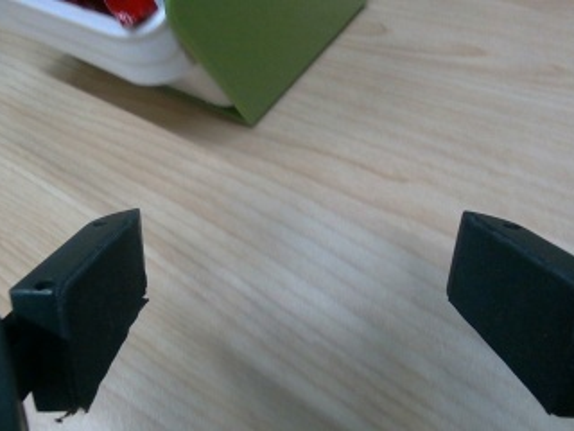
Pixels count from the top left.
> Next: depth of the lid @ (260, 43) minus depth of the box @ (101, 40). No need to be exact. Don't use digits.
thirty-three millimetres
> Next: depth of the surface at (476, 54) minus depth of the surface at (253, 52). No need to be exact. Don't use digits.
forty-nine millimetres
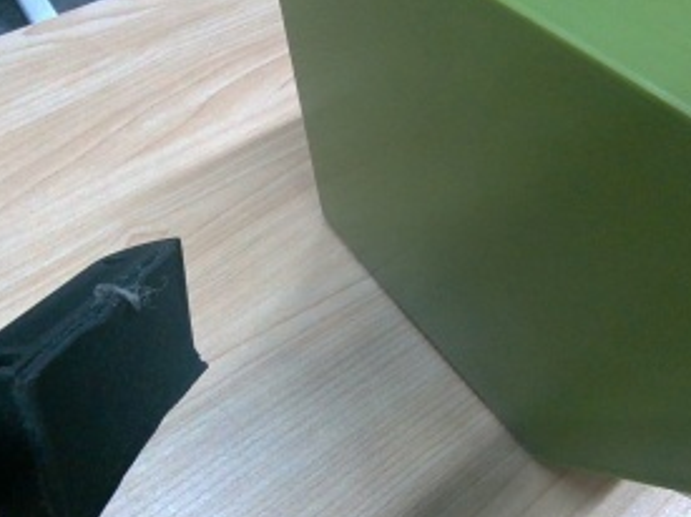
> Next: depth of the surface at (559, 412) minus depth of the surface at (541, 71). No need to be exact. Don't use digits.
fifty-one millimetres
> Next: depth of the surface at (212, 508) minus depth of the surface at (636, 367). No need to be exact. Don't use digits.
seventy-three millimetres
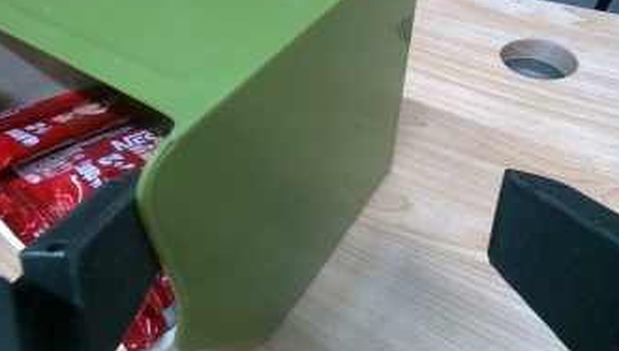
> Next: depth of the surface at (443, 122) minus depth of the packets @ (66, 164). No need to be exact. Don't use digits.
one hundred sixteen millimetres
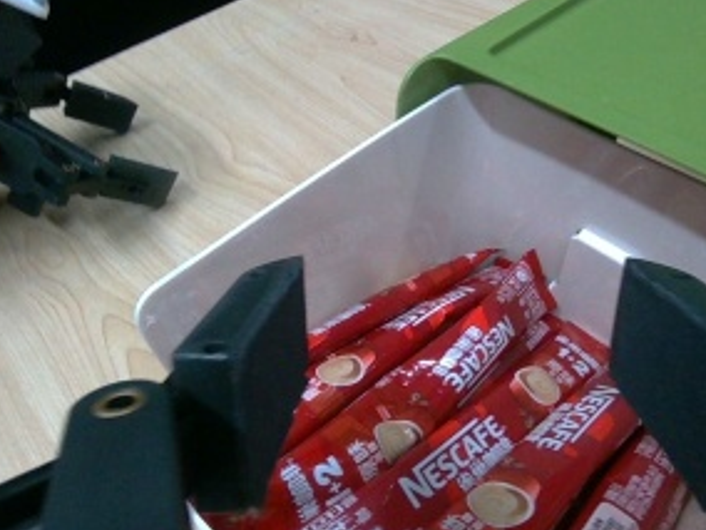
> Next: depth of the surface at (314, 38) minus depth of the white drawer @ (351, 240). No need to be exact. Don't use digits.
two hundred sixty-nine millimetres
